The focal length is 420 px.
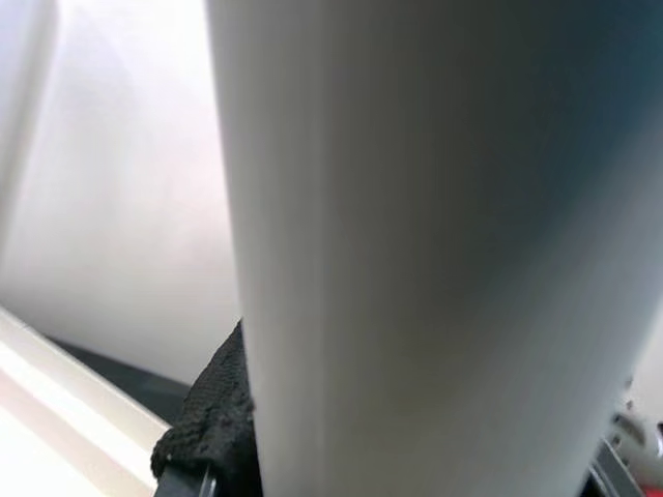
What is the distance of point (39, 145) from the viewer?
470mm

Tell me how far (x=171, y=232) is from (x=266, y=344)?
0.47 metres

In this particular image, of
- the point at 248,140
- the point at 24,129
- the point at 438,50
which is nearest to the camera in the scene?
the point at 438,50

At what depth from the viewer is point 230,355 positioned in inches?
2.68

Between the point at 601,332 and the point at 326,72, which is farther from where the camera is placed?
the point at 601,332

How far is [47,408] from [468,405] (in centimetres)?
41.8

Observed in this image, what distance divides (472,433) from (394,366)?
0.02 meters

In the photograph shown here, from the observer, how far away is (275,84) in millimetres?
70

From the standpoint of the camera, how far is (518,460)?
0.06 metres

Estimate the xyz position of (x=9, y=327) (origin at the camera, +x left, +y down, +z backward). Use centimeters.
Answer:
(33.7, 8.1, -43.3)

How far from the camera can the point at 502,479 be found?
0.205 feet

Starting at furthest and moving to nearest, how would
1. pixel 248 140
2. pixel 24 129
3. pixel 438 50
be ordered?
pixel 24 129, pixel 248 140, pixel 438 50

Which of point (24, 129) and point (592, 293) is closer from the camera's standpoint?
point (592, 293)

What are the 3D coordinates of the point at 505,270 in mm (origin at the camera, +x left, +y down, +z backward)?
(-19, 3, -48)

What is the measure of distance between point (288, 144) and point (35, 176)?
0.55 metres

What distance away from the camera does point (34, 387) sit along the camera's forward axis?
37.2 cm

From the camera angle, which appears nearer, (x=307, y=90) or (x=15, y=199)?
(x=307, y=90)

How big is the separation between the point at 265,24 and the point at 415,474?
0.260ft

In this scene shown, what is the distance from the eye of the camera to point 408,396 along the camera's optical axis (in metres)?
0.05

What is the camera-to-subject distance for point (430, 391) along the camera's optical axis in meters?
0.05

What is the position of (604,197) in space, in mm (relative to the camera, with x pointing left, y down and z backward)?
(-34, -6, -52)

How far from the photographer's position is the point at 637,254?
0.248ft
